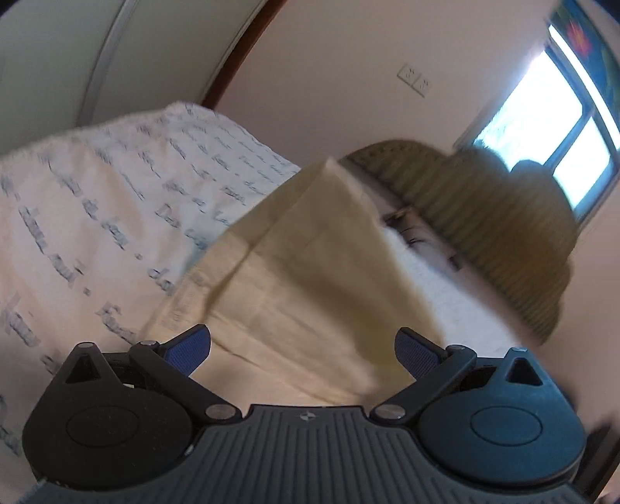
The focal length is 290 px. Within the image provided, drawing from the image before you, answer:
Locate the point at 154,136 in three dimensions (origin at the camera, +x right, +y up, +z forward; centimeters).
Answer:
(-23.8, 19.6, 38.1)

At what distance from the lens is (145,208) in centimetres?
28.0

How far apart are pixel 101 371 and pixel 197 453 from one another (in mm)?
47

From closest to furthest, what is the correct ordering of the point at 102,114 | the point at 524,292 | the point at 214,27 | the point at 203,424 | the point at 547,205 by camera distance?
the point at 203,424, the point at 102,114, the point at 214,27, the point at 547,205, the point at 524,292

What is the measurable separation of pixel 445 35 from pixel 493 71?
0.315m

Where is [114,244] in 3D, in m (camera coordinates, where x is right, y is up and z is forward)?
(-0.178, 0.016, 0.227)

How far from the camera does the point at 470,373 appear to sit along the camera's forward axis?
83 mm

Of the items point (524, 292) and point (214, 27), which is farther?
point (524, 292)

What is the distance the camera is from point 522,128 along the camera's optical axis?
116.0 cm

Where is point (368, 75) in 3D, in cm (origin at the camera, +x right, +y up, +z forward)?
(30.3, 89.3, 117.0)

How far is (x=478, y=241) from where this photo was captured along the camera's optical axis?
4.757 ft

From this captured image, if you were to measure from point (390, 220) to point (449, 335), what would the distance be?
89.0 cm

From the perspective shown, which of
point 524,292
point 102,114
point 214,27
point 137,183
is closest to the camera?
point 137,183

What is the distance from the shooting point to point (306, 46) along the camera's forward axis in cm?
113.5

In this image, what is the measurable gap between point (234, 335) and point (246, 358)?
22 millimetres

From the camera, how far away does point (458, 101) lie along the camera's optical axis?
115.1 centimetres

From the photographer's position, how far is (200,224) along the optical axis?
322mm

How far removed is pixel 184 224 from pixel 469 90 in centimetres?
150.3

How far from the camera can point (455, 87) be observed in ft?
3.660

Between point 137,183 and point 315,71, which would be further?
point 315,71

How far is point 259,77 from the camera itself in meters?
1.248

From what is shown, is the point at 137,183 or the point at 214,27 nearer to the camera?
the point at 137,183

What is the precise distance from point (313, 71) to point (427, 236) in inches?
37.72
